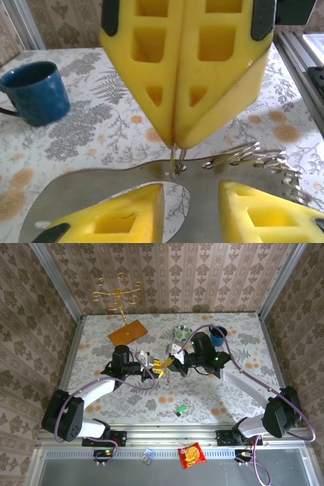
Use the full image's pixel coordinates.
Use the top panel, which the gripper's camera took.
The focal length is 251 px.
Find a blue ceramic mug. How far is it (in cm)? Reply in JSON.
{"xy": [33, 92], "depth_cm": 39.4}
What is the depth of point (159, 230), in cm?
8.7
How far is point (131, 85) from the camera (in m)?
0.07
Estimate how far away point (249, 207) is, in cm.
7.1
